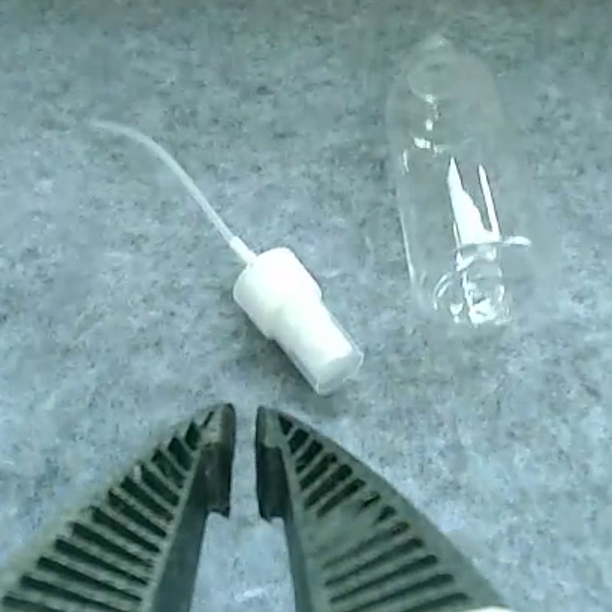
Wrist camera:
will need to grip the bottle, how wide is it
Answer: 49mm
Along the viewing direction, how far away is the bottle?
Answer: 229mm
